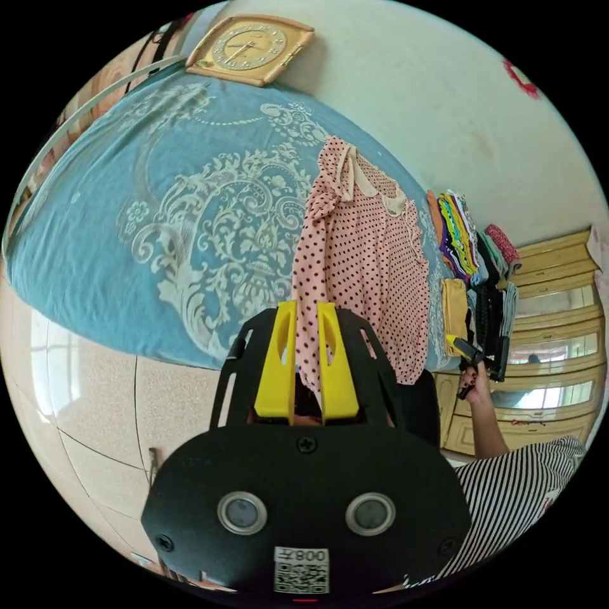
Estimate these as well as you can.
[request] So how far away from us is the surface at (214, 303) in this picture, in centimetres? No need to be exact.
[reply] 25 centimetres
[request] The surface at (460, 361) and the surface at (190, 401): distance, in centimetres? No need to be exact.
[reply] 152 centimetres
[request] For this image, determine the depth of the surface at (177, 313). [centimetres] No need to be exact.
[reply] 21 centimetres
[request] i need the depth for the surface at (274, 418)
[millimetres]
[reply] 61 millimetres
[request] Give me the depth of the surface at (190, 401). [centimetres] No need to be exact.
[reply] 66 centimetres
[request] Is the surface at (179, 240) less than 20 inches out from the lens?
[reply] yes
